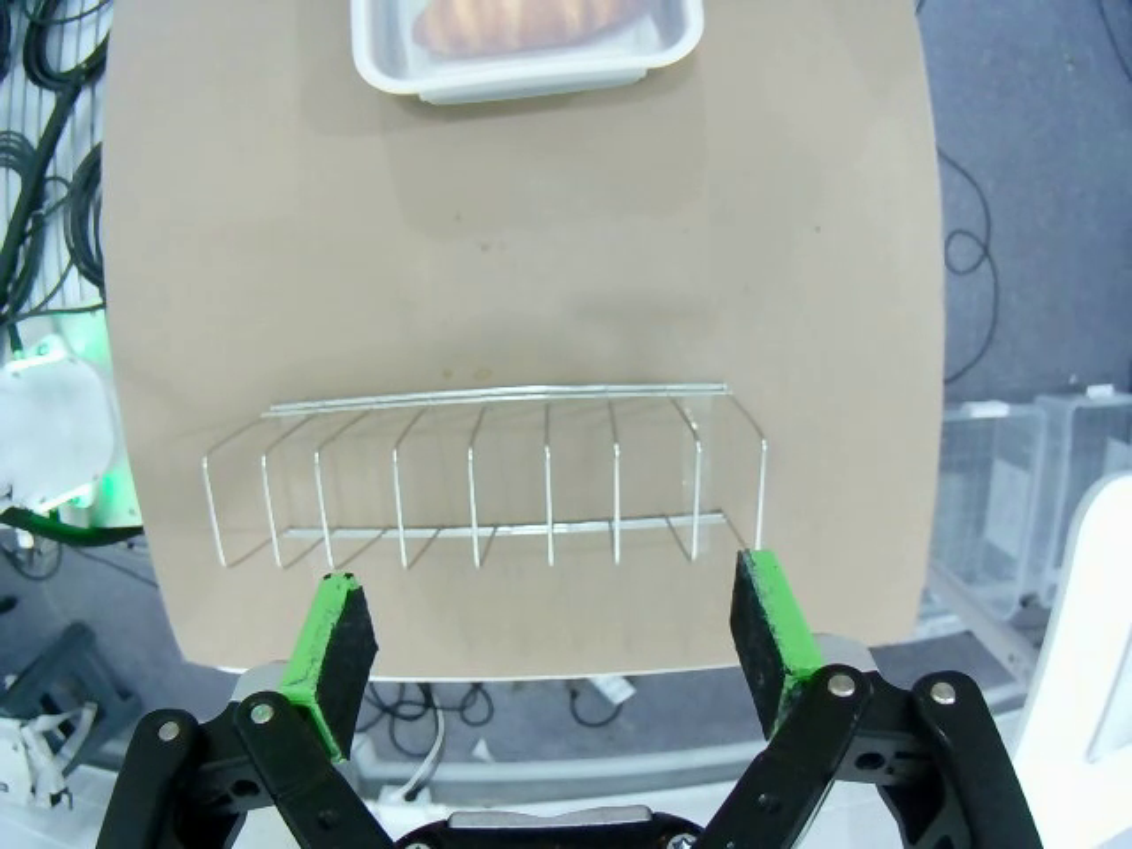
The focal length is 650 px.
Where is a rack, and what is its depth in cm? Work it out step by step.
Location: (478, 469)
Opposite edges: (482, 389), (487, 561)
Span in the image = √((487 − 482)² + (561 − 389)²) = 172 px
Physical span ≈ 11.5 cm
Distance = focal length × physical span / span in the image = 650 × 11.5 / 172 = 43.5 cm
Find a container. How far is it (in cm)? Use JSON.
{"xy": [414, 48], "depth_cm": 34.7}
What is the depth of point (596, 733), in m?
1.50
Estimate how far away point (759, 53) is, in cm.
34.7
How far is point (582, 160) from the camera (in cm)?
36.7
